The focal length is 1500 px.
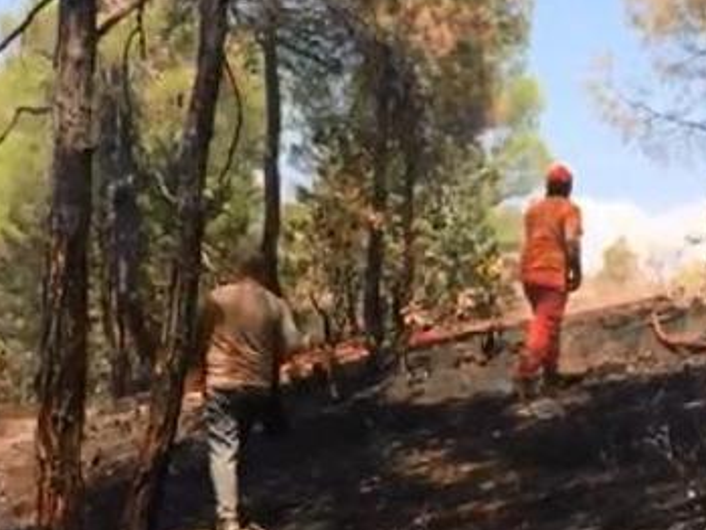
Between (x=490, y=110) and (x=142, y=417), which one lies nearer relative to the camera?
(x=142, y=417)

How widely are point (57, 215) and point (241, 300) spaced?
1.22 meters

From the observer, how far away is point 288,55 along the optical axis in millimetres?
19258

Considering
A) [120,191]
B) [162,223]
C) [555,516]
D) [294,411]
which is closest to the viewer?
[555,516]

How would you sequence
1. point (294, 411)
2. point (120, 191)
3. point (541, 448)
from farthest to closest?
point (120, 191), point (294, 411), point (541, 448)

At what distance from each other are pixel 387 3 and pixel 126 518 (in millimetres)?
9428

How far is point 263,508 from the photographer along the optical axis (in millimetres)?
8723

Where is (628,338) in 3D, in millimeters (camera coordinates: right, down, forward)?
(2492, 669, 13471)

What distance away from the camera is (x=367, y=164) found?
16.3 m

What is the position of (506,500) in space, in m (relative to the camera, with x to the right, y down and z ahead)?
(0.79, 1.22, 7.73)

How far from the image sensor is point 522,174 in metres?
43.9

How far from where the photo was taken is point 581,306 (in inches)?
862

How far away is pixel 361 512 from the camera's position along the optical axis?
8.23m

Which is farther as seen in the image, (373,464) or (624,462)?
(373,464)

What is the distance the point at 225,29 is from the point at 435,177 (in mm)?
16515

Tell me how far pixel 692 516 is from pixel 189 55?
13143 millimetres

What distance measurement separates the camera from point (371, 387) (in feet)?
40.7

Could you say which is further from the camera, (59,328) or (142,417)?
(142,417)

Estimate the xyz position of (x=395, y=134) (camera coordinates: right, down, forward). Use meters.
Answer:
(0.49, -1.48, 17.11)

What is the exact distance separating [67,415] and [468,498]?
2.16 m

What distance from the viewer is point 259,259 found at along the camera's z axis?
8346 mm

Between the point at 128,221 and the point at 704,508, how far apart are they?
1067 cm

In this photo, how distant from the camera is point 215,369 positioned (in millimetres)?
7959
